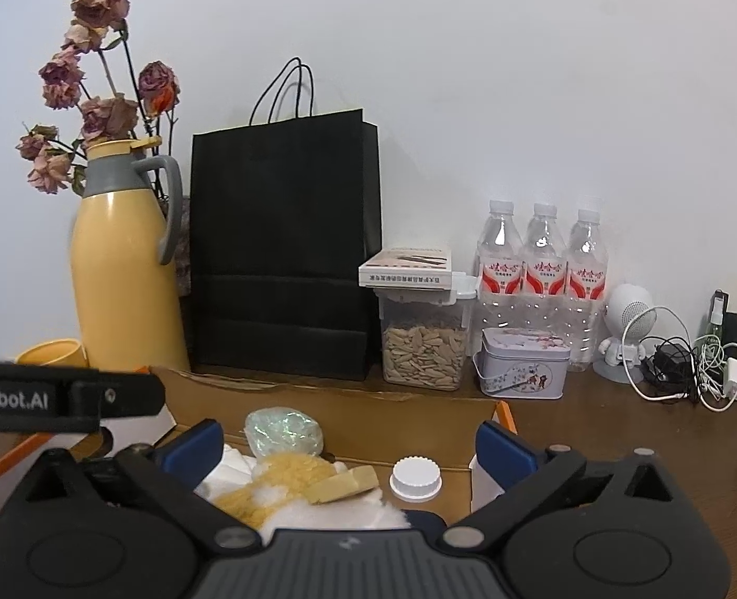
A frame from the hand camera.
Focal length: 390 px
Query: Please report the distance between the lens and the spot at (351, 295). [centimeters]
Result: 46.0 cm.
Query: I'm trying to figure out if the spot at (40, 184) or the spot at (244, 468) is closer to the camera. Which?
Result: The spot at (244, 468).
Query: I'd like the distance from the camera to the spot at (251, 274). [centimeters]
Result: 49.3 cm.
